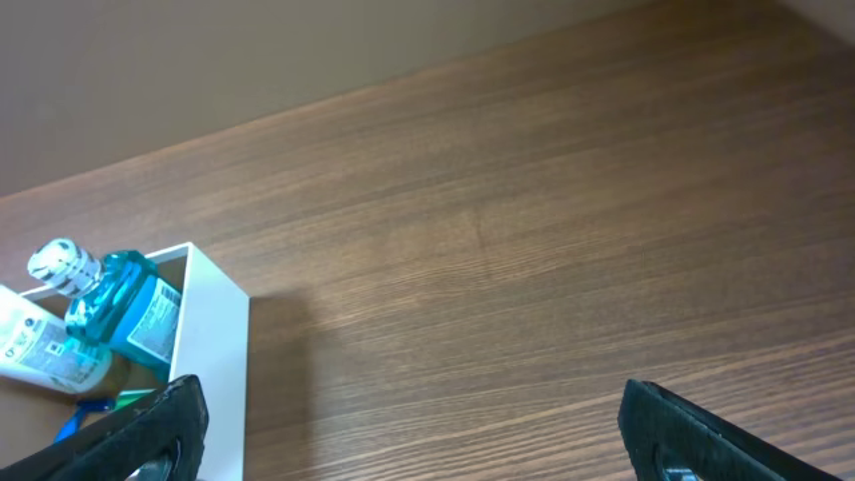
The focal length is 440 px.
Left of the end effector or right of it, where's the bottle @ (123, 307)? Left, I think.
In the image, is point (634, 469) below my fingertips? Yes.
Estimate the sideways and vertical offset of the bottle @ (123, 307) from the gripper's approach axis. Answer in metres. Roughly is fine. Move the gripper 0.23 m to the left and 0.11 m down.
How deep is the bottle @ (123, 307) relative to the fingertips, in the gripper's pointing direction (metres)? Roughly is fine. 0.20 m ahead.
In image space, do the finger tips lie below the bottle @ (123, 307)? Yes.
